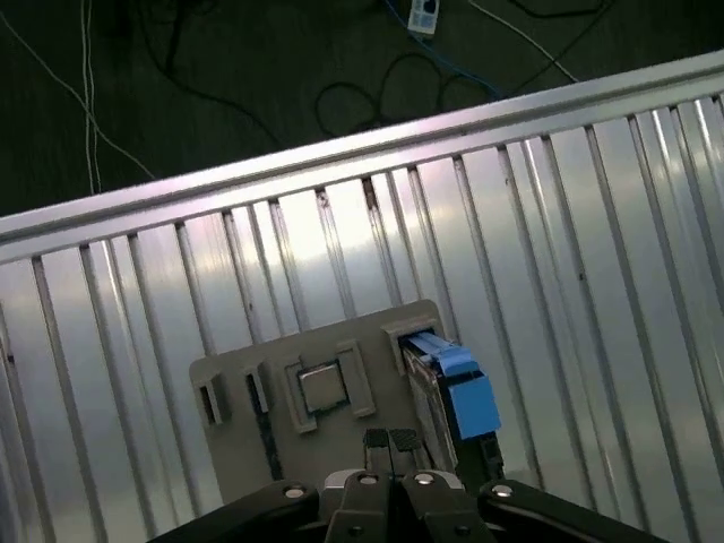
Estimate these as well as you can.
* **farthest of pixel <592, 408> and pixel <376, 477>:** pixel <592, 408>
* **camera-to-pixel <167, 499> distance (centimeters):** 36.5
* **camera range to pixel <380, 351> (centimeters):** 36.5
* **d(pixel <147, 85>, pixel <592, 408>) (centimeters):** 129.3
